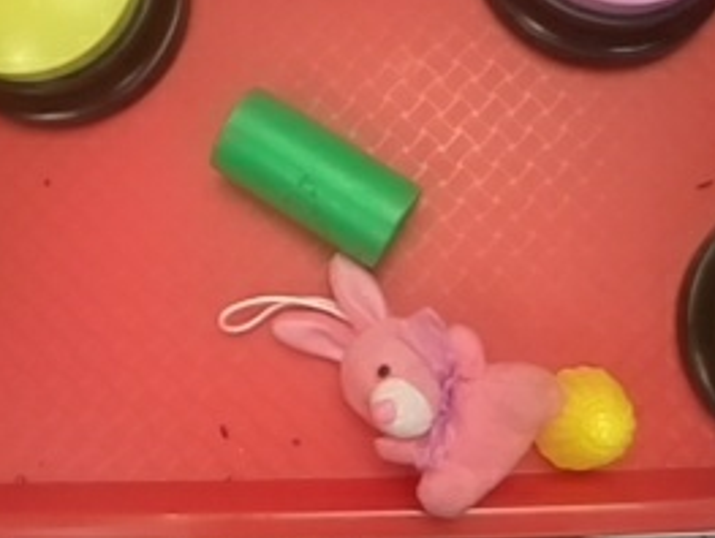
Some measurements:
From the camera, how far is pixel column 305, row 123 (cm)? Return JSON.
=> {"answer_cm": 27.3}
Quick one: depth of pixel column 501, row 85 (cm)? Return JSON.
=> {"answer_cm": 30.0}
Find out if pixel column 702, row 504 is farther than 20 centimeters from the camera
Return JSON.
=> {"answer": true}
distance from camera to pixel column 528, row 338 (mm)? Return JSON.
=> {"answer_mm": 290}
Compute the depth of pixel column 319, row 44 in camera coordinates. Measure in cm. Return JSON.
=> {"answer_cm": 30.4}
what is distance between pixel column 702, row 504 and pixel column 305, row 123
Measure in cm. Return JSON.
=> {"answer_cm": 16.9}
